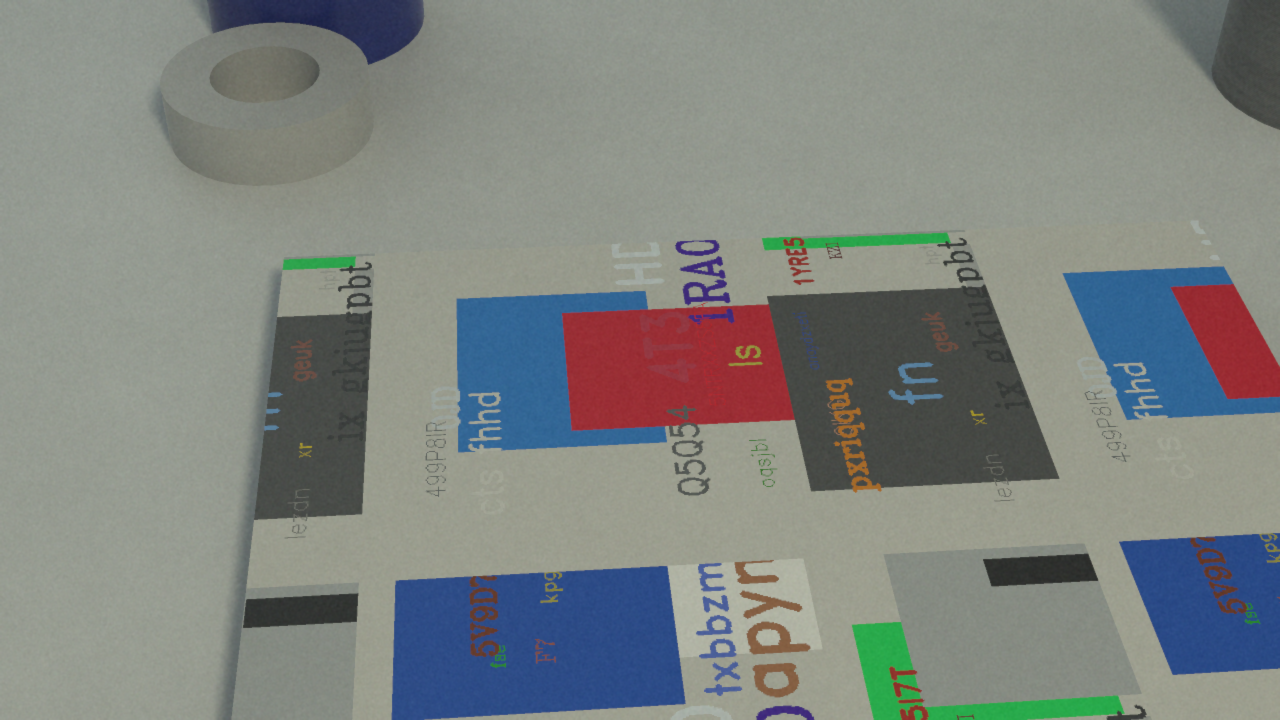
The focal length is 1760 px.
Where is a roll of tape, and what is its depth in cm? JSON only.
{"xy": [267, 129], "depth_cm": 49.7}
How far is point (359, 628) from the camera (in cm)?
36.1
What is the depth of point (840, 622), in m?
0.364
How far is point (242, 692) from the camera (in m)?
0.348
